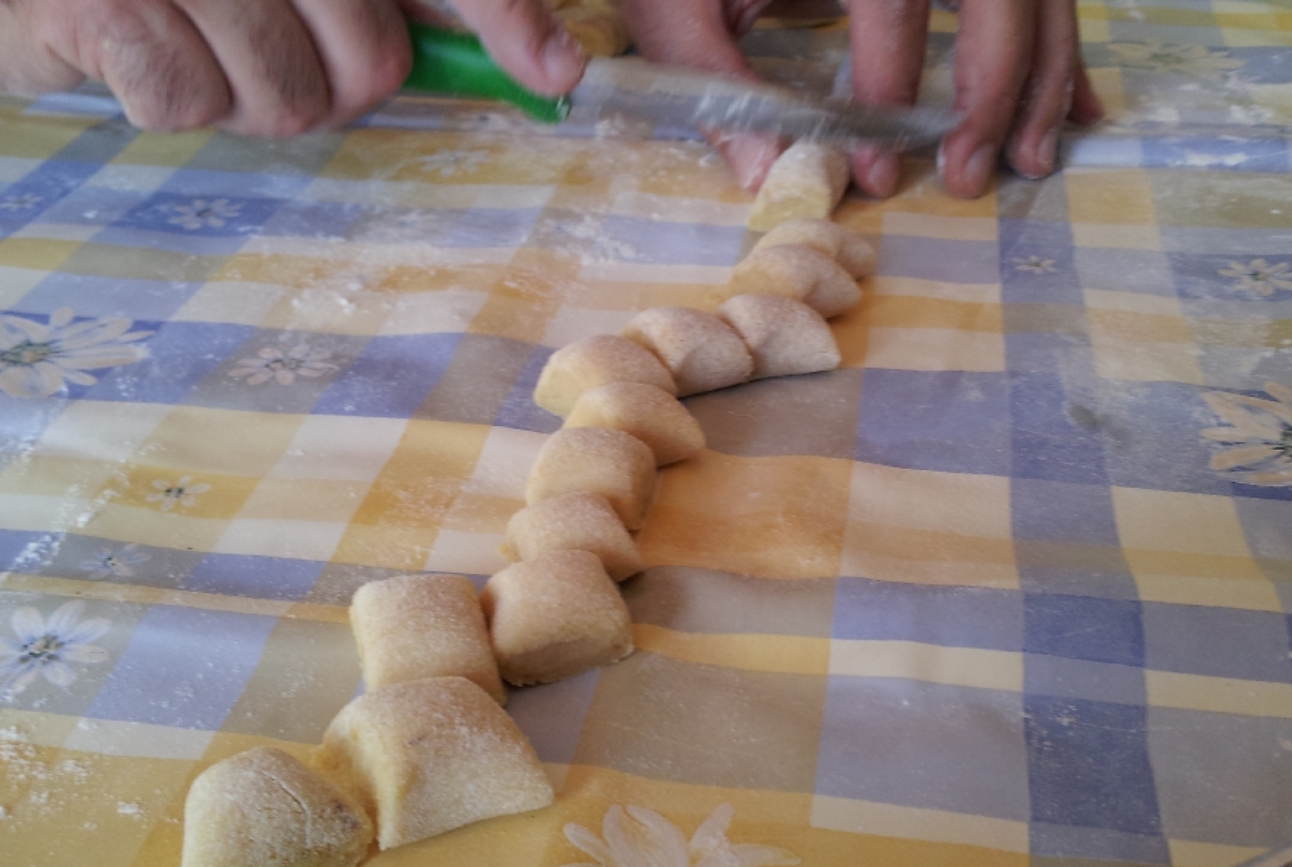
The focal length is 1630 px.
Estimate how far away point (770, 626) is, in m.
0.337
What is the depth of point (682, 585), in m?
0.345
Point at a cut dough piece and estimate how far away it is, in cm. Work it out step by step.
Position in the image: (432, 759)
Edge pixels: (318, 747), (546, 776)
Span in pixels = sqrt((546 - 318)^2 + (776 - 747)^2) = 230 px
Real span: about 4.2 cm
Depth = focal length * real span / span in pixels = 1630 * 4.2 / 230 = 29.8 cm
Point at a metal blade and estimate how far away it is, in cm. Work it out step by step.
Position in the image: (744, 107)
Edge pixels: (577, 87), (948, 131)
Span in pixels = sqrt((948 - 577)^2 + (131 - 87)^2) = 374 px
Real span: about 10.6 cm
Depth = focal length * real span / span in pixels = 1630 * 10.6 / 374 = 46.2 cm
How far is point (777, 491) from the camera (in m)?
0.368
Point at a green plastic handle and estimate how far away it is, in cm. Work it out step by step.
Position in the image: (471, 73)
Edge pixels: (413, 46), (565, 114)
Span in pixels = sqrt((565 - 413)^2 + (114 - 46)^2) = 167 px
Real span: about 4.3 cm
Depth = focal length * real span / span in pixels = 1630 * 4.3 / 167 = 42.0 cm
